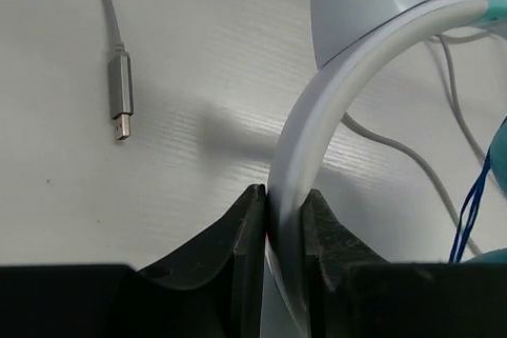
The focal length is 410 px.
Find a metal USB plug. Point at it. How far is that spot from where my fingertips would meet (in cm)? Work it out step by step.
Where the fingertips would meet: at (284, 195), depth ~ 14.9 cm
Metal USB plug: at (121, 94), depth ~ 22.1 cm
Ahead = object depth - fingertip depth = 22.1 - 14.9 = 7.2 cm
Right of the fingertips ~ -9.1 cm
Down from the fingertips ~ -4.6 cm
Total distance = sqrt(ahead**2 + right**2 + down**2) = sqrt(7.2**2 + (-9.1)**2 + (-4.6)**2) = 12.5 cm
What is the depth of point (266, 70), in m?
0.273
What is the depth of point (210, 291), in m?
0.058
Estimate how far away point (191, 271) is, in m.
0.075
